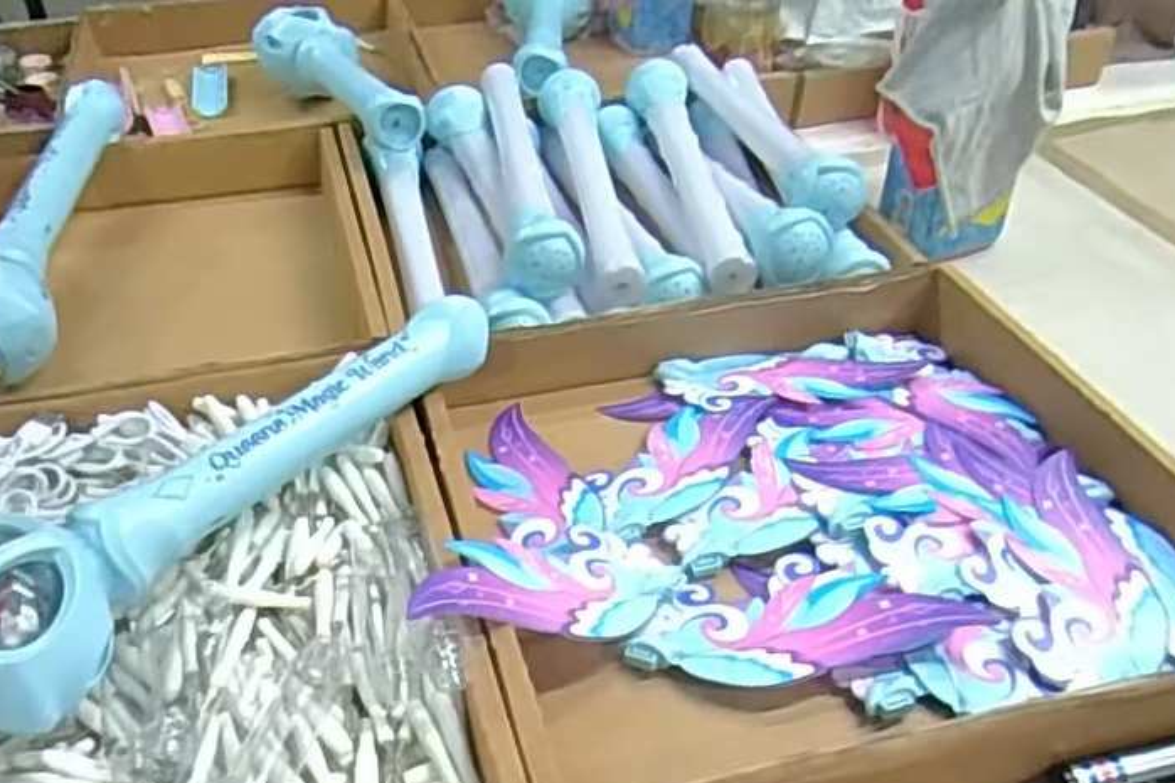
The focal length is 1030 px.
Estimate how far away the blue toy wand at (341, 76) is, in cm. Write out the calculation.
Edges: (262, 17), (419, 143)
True span: about 18.4 cm
Span in the image = sqrt((419 - 262)^2 + (143 - 17)^2) = 201 px
Distance from the camera = focal length * true span / span in the image = 1030 * 18.4 / 201 = 94.3 cm
